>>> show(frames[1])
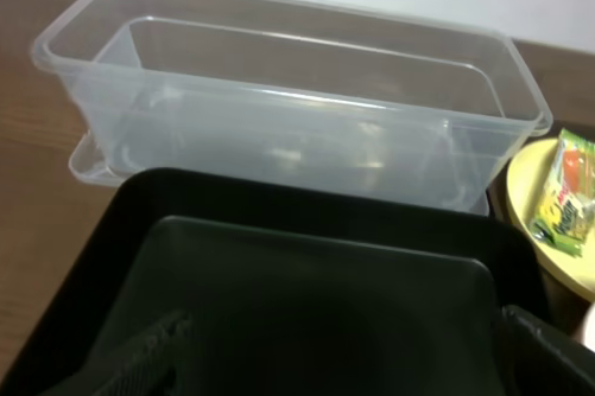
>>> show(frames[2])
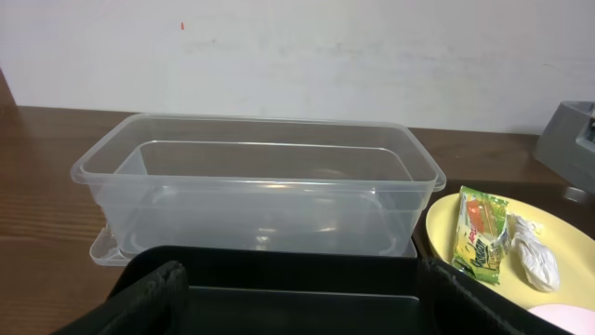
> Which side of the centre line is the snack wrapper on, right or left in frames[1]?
Right
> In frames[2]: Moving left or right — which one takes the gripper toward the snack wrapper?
Right
